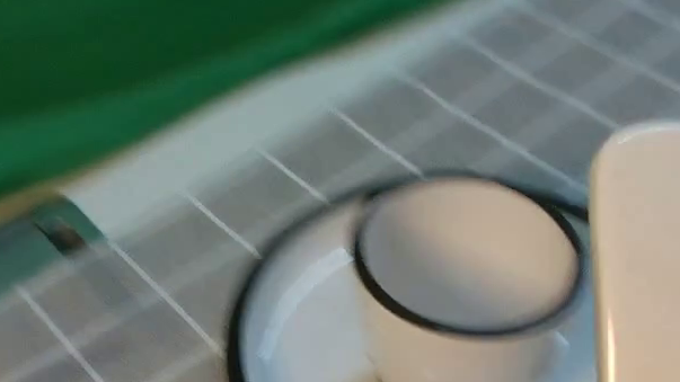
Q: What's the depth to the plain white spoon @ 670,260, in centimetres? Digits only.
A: 11.2
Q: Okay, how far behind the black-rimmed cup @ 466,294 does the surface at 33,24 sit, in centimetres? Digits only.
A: 10.6
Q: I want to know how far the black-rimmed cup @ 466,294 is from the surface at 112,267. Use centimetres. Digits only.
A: 17.9
